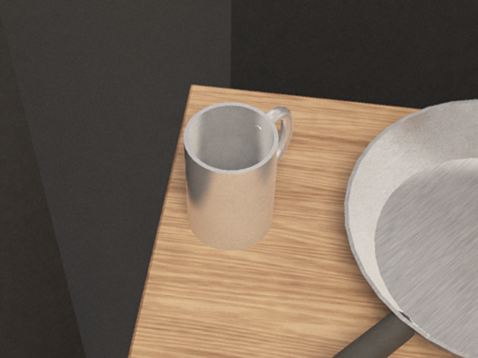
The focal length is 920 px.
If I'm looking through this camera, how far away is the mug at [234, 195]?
64.0 cm, roughly.
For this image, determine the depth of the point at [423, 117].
Somewhere near 72.6 cm.
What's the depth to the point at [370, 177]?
70.2 cm.
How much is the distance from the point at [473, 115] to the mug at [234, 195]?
roughly 22.3 cm
